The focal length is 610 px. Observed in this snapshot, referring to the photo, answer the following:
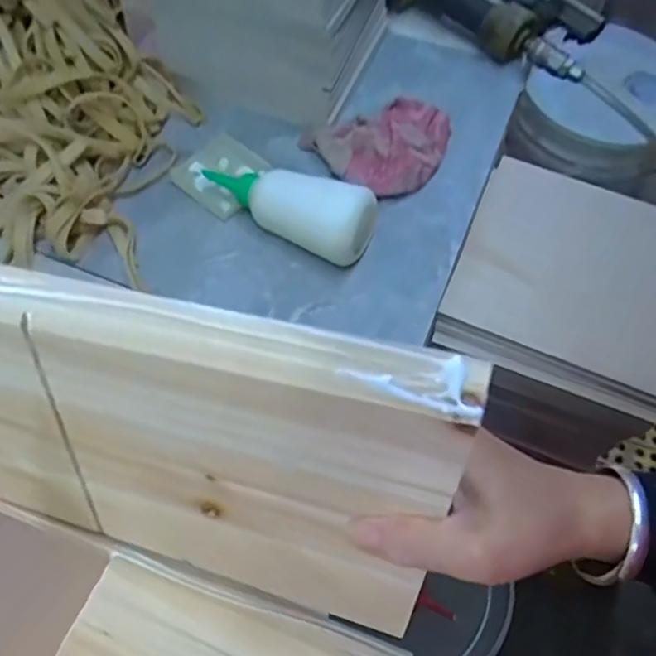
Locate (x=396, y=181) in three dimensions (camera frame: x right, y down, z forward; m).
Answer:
(0.062, -0.132, 0.549)

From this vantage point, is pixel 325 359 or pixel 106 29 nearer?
pixel 325 359

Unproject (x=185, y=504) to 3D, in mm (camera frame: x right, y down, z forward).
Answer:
(-79, 97, 336)

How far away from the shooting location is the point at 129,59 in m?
0.577

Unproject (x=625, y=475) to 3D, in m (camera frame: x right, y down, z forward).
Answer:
(0.154, 0.076, 0.315)

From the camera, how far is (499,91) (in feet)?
2.066

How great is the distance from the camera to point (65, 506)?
38.5cm

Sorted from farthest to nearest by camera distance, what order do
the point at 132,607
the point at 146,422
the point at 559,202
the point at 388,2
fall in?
the point at 388,2
the point at 559,202
the point at 132,607
the point at 146,422

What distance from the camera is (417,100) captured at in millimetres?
607

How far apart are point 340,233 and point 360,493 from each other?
0.259 metres

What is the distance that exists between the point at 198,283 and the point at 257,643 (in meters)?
0.282

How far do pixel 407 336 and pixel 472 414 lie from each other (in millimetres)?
264

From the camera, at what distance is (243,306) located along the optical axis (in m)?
0.515

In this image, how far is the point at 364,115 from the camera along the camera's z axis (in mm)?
606

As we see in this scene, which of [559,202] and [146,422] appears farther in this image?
[559,202]

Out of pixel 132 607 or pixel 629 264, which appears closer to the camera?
pixel 132 607

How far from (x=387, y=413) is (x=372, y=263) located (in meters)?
0.294

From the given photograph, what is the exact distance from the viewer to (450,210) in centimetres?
55.0

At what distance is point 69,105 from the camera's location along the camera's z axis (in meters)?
0.559

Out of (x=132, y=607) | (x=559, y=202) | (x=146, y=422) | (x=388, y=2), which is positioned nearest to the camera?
(x=146, y=422)

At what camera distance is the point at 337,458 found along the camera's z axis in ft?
0.886

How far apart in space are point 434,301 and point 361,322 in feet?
0.205

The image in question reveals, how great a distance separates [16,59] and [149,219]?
0.624ft
